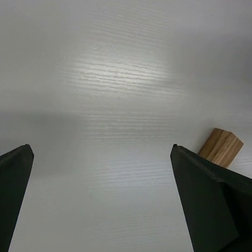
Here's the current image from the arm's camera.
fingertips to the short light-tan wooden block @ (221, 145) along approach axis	9 cm
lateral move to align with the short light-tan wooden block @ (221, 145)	15 cm right
